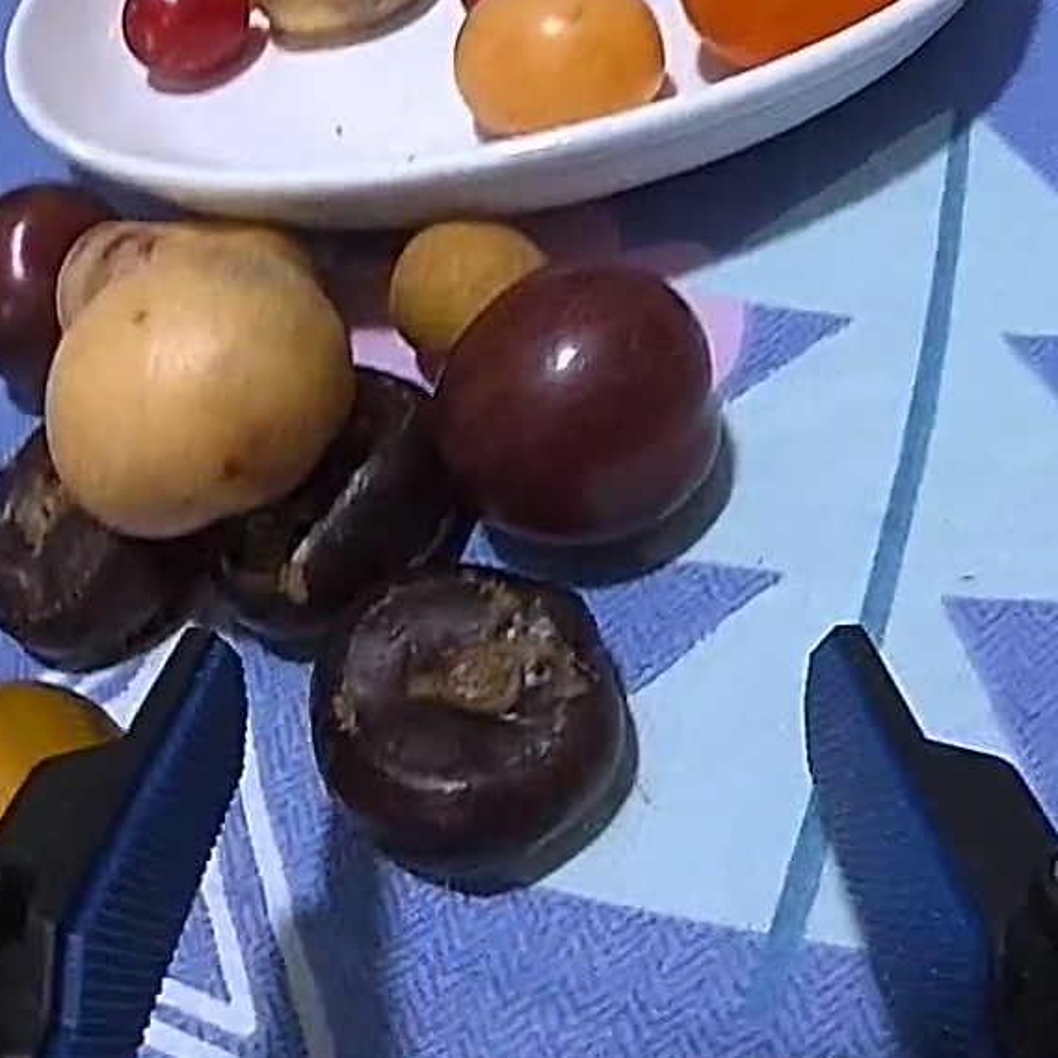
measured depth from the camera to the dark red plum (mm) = 146
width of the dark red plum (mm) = 39
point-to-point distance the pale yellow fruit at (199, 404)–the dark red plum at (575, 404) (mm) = 48
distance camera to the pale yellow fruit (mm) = 140
